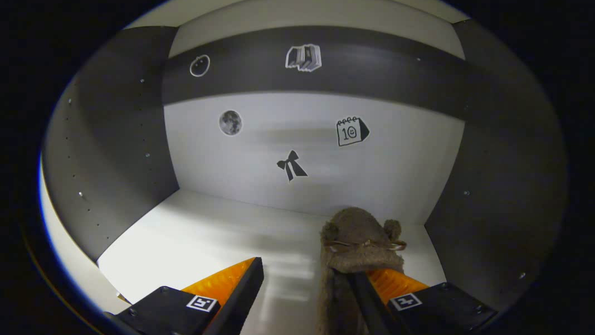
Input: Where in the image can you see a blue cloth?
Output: Not found.
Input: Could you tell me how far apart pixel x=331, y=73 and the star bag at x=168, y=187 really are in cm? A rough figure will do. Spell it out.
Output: Not visible.
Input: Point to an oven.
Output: Not in this picture.
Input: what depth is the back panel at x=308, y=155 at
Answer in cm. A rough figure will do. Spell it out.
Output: Twenty-four centimetres.
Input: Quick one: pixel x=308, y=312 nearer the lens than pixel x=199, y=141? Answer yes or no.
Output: Yes.
